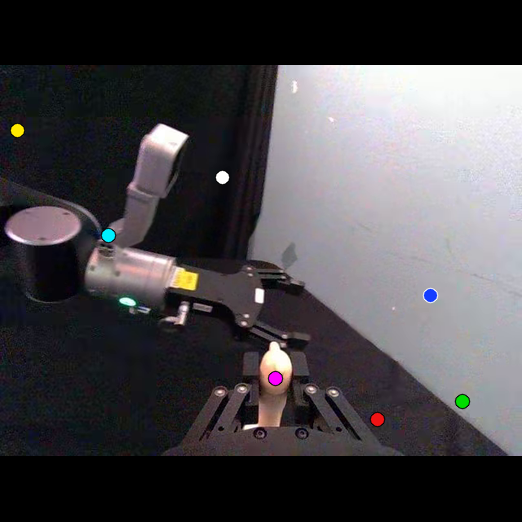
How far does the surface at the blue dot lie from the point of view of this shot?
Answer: roughly 467 millimetres
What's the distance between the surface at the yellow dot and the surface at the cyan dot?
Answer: roughly 664 millimetres
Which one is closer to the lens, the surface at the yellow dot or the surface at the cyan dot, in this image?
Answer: the surface at the cyan dot
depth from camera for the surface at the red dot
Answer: roughly 384 millimetres
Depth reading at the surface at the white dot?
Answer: roughly 940 millimetres
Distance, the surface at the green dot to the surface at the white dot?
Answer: roughly 772 millimetres
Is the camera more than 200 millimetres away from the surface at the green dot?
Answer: yes
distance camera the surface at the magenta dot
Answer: roughly 144 millimetres
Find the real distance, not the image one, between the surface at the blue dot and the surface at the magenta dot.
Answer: roughly 405 millimetres
